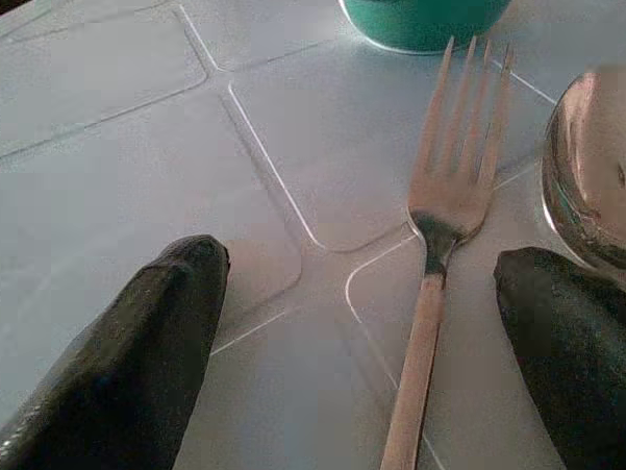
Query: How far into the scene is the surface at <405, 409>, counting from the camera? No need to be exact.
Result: ~3 inches
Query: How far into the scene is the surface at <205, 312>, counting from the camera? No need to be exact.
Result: ~3 inches
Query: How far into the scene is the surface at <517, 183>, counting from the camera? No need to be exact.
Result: ~5 inches
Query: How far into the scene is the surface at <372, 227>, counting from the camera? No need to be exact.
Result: ~5 inches
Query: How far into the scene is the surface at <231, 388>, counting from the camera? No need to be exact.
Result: ~4 inches
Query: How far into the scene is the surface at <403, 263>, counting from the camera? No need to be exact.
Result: ~4 inches
